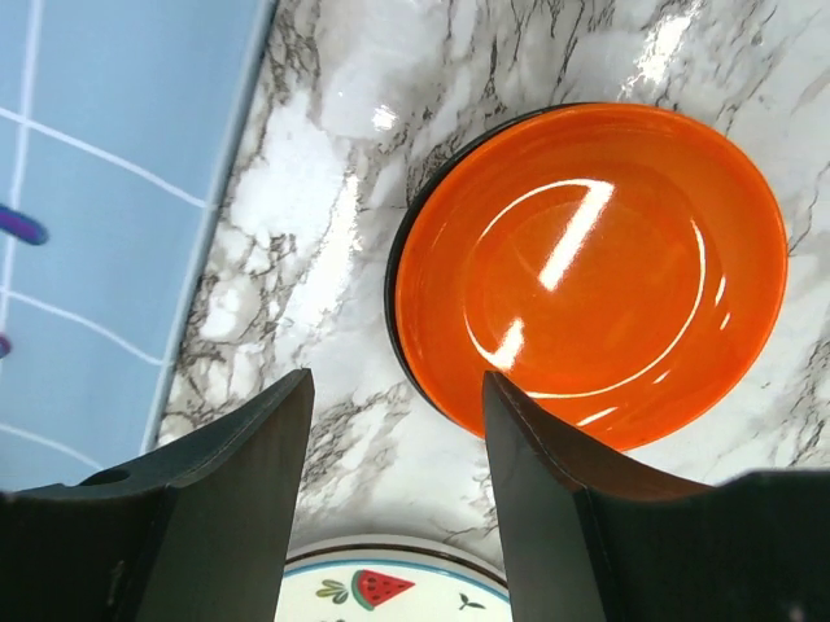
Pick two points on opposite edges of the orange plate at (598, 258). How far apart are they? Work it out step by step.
Actual size ≈ 14.8 cm
Edges: (402, 254), (783, 293)
Size in the image = √((783 - 402)² + (293 - 254)²) = 383 px
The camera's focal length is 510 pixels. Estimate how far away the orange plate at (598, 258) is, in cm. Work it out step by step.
Distance from the camera = focal length × actual size / size in the image = 510 × 14.8 / 383 = 19.7 cm
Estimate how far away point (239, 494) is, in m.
0.089
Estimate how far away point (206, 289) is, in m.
0.236
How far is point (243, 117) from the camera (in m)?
0.202
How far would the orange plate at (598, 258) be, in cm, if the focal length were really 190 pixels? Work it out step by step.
Distance from the camera = focal length × actual size / size in the image = 190 × 14.8 / 383 = 7.3 cm
